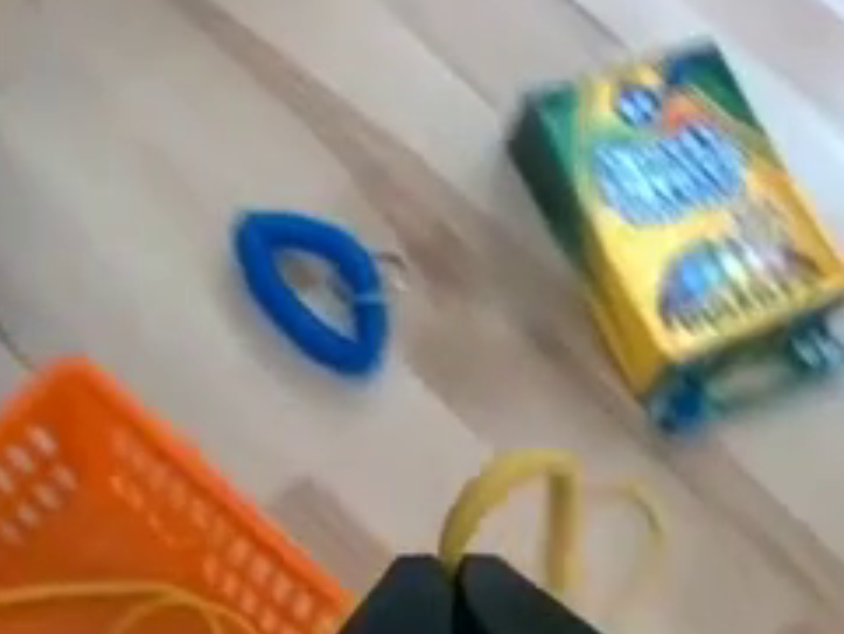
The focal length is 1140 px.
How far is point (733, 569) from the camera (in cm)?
33.9
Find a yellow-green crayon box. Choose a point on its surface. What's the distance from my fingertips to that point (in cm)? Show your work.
Where the fingertips would meet: at (469, 625), depth ≈ 10.9 cm
Yellow-green crayon box: at (723, 278), depth ≈ 34.5 cm
Ahead = object depth - fingertip depth = 34.5 - 10.9 = 23.6 cm
Right of the fingertips ≈ 10.0 cm
Down from the fingertips ≈ -6.5 cm
Total distance = √(ahead² + right² + down²) = √(23.6² + 10.0² + (-6.5)²) = 26.4 cm
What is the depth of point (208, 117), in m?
0.38
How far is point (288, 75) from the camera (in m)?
0.39
